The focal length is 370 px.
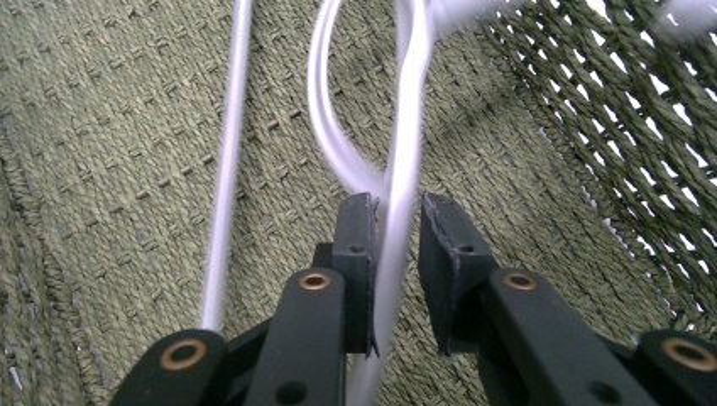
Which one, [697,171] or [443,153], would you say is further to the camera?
[443,153]

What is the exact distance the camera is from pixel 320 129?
149mm

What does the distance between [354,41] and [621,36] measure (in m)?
0.12

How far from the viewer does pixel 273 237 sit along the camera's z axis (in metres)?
0.18

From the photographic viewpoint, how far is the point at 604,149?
167 mm

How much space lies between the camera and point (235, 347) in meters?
0.06

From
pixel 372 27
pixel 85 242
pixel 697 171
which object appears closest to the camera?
pixel 697 171

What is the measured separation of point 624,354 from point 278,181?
6.04 inches

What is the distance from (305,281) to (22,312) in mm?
149

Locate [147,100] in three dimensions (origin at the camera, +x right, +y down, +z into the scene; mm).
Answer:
(-110, -53, 190)

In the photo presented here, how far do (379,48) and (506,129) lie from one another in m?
0.08

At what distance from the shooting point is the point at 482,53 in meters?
0.20

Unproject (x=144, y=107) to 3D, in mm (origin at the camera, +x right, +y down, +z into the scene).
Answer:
(-111, -50, 189)

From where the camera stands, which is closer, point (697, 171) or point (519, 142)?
point (697, 171)

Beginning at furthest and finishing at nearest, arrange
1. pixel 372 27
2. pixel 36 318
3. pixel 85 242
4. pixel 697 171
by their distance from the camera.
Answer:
pixel 372 27 → pixel 85 242 → pixel 36 318 → pixel 697 171

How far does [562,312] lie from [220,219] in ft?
0.49

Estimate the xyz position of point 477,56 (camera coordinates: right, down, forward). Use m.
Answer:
(0.066, -0.081, 0.203)

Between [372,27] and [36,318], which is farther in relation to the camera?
[372,27]

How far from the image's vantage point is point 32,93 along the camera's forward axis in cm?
19.0

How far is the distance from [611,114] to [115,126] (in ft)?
0.77

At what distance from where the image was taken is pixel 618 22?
132 millimetres

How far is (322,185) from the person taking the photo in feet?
0.60

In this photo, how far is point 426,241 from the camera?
0.09 meters
